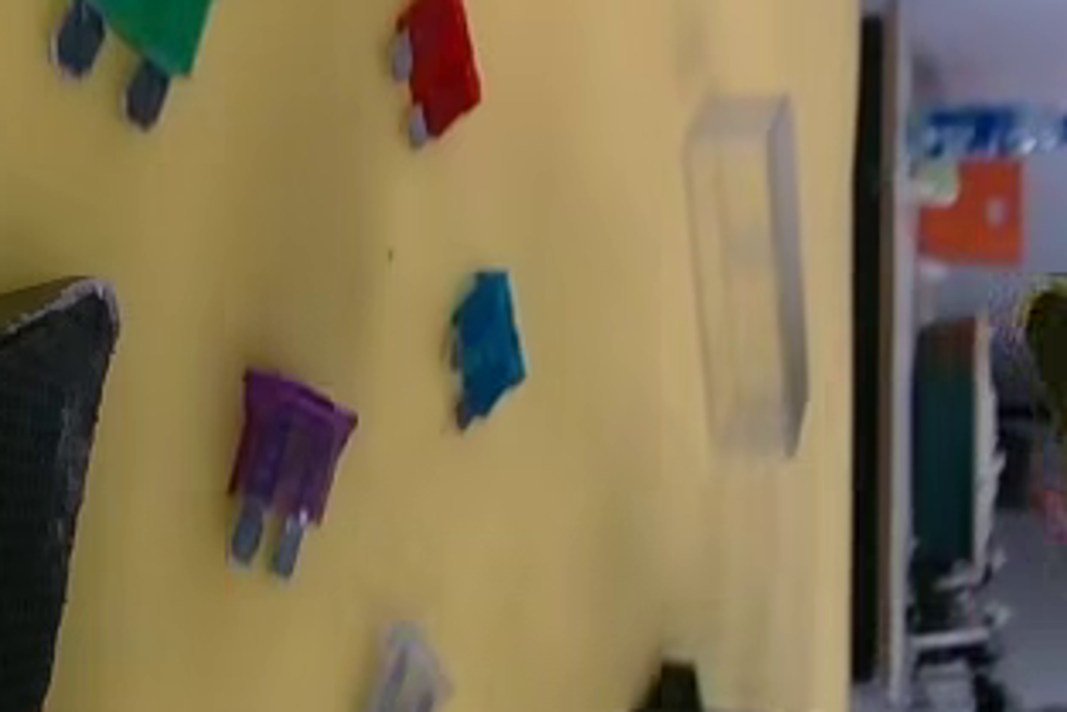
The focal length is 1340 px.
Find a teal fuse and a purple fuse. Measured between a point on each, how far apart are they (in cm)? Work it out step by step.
Teal fuse: at (485, 338), depth ≈ 19.8 cm
Purple fuse: at (291, 447), depth ≈ 14.0 cm
Difference across the image ≈ 2.3 cm
Depth difference = 19.8 - 14.0 = 5.8 cm
Total distance = √(difference across the image² + depth difference²) = √(2.3² + 5.8²) = 6.2 cm
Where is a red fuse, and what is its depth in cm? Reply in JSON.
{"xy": [434, 52], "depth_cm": 17.9}
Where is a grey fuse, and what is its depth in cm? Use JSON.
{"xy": [400, 703], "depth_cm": 17.4}
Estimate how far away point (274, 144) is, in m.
0.144
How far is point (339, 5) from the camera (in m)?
0.159
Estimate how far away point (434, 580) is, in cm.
18.5
